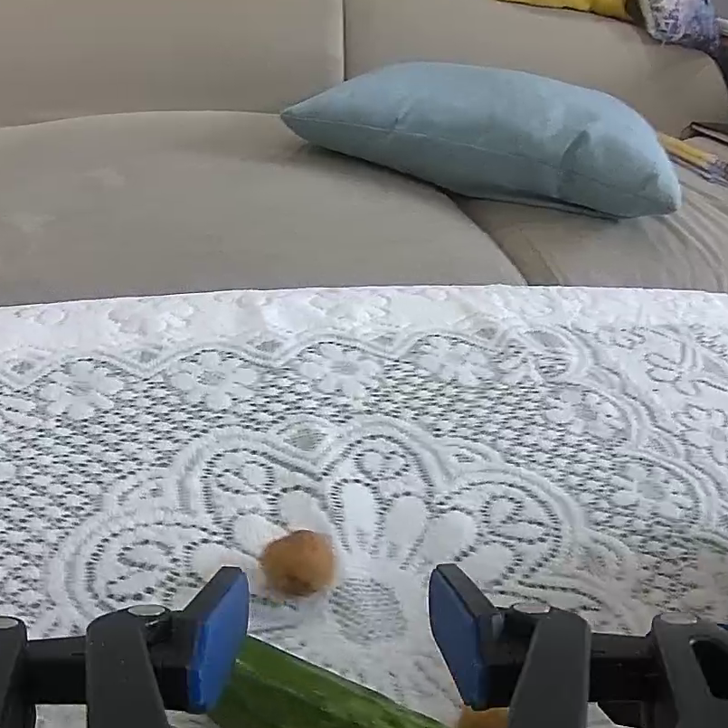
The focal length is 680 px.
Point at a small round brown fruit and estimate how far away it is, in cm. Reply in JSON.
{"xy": [296, 561], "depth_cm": 25.1}
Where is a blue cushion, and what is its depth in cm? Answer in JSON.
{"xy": [481, 132], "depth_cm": 66.8}
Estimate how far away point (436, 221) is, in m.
0.643
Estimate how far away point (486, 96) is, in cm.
68.8
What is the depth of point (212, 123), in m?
0.818
